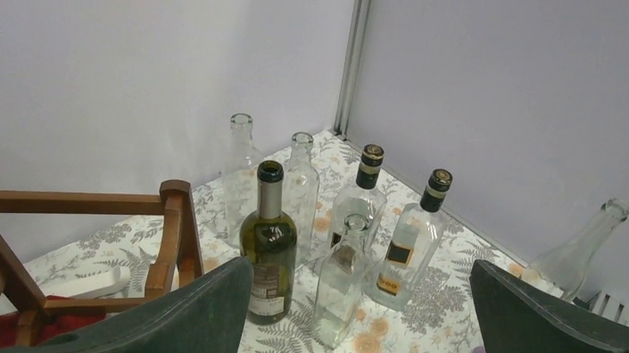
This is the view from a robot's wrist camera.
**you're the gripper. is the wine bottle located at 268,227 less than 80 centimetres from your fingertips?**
Yep.

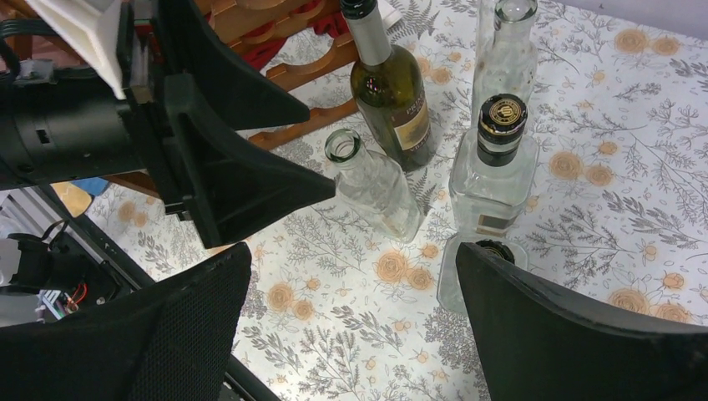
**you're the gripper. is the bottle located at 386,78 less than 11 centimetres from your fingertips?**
Nope.

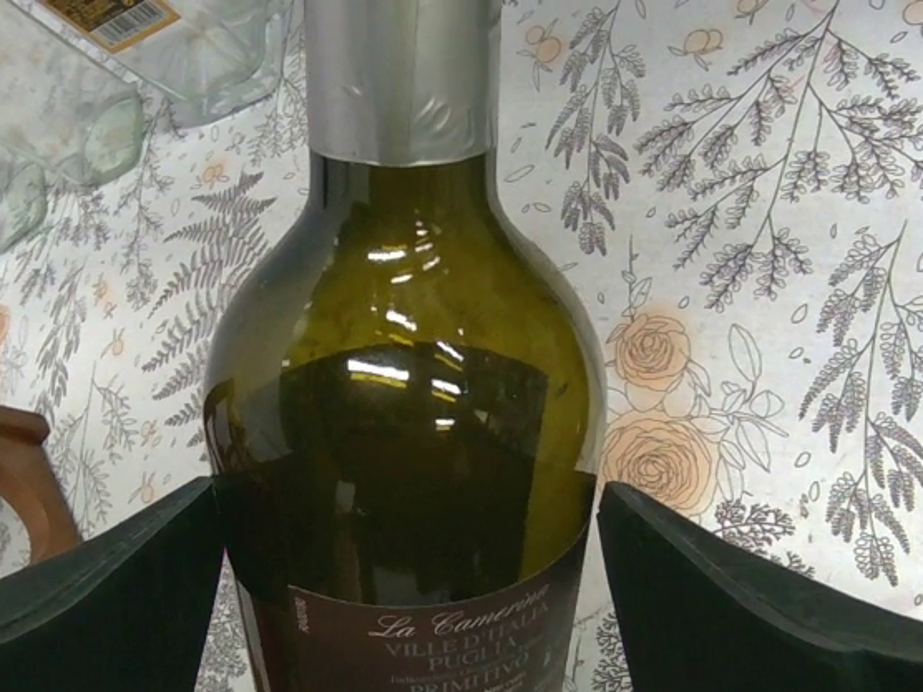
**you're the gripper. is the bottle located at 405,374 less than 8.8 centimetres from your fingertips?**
Yep.

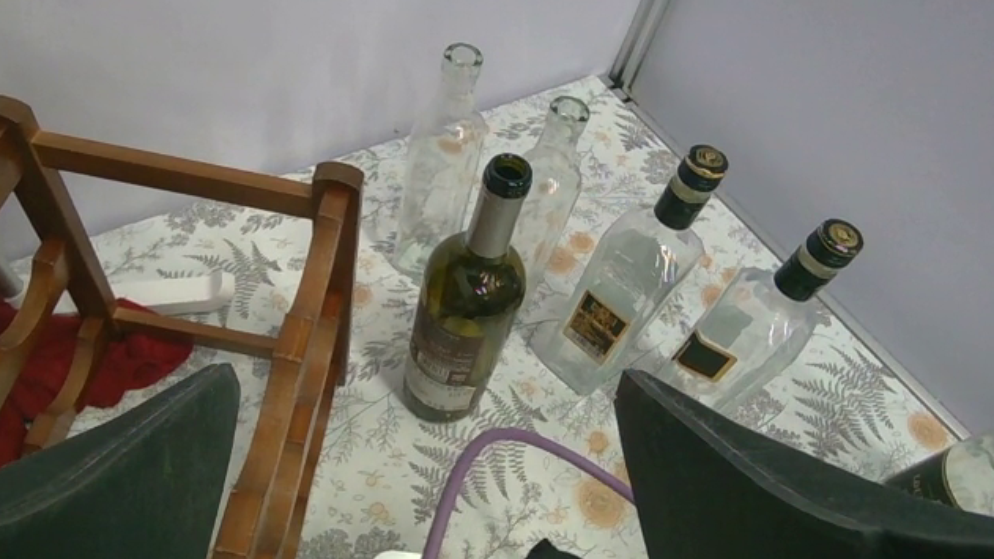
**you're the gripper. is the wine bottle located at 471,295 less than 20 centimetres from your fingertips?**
Nope.

